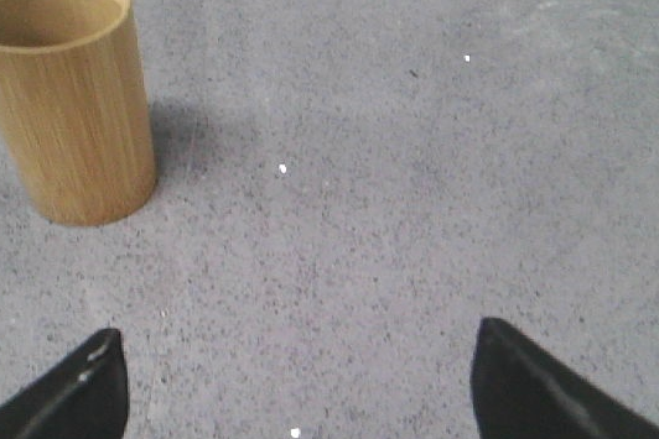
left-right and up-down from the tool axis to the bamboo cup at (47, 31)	left by 5.5 inches and up by 1.6 inches
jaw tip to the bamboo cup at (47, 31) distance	11.3 inches
